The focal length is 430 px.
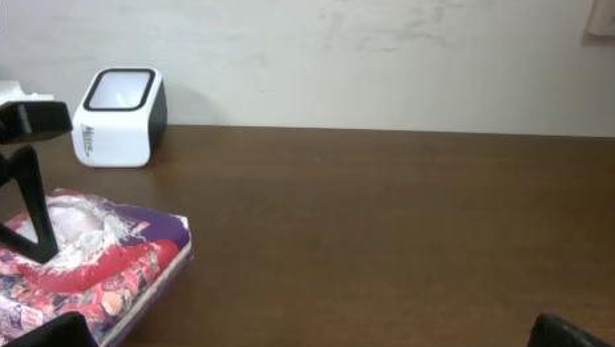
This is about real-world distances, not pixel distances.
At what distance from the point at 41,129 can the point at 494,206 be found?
1.412 feet

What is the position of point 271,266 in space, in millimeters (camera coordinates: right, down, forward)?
(-31, 80, 369)

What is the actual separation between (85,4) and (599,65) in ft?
2.245

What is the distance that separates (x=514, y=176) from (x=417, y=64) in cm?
19.2

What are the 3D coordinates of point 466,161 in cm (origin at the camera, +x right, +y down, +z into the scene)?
(20.3, -1.5, 55.0)

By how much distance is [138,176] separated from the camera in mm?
501

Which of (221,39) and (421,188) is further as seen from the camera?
(221,39)

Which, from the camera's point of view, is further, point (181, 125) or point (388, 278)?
point (181, 125)

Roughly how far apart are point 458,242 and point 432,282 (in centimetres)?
6.6

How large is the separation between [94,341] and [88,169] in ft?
1.048

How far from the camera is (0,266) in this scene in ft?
0.912

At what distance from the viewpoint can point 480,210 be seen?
1.479ft

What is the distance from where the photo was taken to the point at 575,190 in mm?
491

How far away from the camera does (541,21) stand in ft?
1.803

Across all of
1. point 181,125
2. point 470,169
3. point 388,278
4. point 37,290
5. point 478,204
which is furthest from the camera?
point 181,125

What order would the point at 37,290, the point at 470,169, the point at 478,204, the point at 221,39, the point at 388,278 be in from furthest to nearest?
1. the point at 221,39
2. the point at 470,169
3. the point at 478,204
4. the point at 388,278
5. the point at 37,290

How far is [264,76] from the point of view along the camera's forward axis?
0.601 metres

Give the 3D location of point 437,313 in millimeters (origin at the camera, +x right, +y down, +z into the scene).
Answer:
(99, 106, 325)

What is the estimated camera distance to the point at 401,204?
458mm

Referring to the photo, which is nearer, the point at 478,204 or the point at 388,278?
the point at 388,278

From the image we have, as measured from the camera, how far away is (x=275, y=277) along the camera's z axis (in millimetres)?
357

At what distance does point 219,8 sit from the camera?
559 mm

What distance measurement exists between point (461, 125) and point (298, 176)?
272mm
